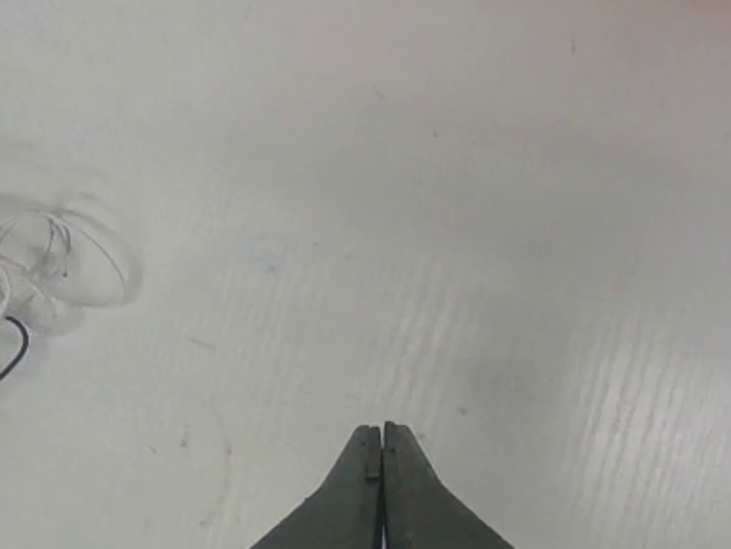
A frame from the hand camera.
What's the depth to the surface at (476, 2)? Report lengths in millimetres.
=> 251 millimetres
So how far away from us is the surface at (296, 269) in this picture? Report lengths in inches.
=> 10.2 inches
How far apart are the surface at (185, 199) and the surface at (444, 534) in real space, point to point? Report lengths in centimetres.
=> 20.5 centimetres
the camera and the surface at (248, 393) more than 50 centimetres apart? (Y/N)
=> N
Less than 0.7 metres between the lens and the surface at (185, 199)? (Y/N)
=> Y
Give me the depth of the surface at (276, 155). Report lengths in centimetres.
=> 26.3 centimetres
